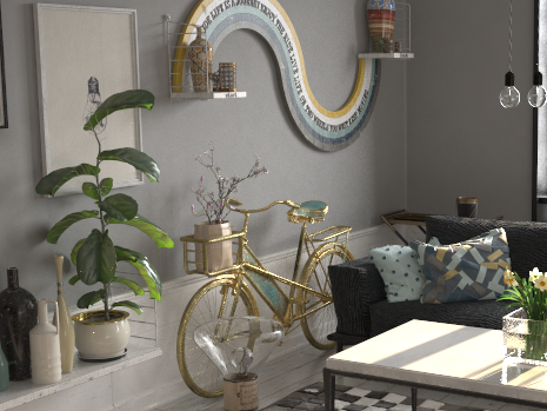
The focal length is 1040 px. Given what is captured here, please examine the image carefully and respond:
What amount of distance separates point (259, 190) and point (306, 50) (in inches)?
35.6

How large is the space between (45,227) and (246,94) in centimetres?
151

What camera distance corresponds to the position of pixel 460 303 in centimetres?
532

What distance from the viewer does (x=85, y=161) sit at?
4.69 meters

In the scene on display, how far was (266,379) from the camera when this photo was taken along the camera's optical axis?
5518mm

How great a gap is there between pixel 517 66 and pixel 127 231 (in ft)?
9.51

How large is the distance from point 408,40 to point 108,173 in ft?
9.43

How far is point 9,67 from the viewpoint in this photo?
436 centimetres

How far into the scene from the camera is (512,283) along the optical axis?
12.6ft

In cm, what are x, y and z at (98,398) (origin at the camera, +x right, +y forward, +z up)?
(-79, 486, -88)

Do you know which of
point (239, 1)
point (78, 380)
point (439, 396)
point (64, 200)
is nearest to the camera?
point (78, 380)

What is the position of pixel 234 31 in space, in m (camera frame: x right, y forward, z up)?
(-0.20, 5.51, 0.91)

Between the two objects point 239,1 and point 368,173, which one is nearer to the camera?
point 239,1

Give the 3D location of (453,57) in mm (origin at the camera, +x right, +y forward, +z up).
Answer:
(1181, 6778, 976)

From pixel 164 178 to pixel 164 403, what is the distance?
3.61 ft

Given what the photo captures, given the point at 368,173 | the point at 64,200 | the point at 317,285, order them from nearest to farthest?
1. the point at 64,200
2. the point at 317,285
3. the point at 368,173

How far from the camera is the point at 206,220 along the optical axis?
541 cm

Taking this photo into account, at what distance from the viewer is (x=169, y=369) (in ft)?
17.2

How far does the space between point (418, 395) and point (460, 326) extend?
83 centimetres

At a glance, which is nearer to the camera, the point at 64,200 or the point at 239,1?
the point at 64,200

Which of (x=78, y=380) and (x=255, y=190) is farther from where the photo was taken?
(x=255, y=190)

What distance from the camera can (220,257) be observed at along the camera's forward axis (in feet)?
16.8

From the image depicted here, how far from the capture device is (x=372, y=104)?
6.61 metres
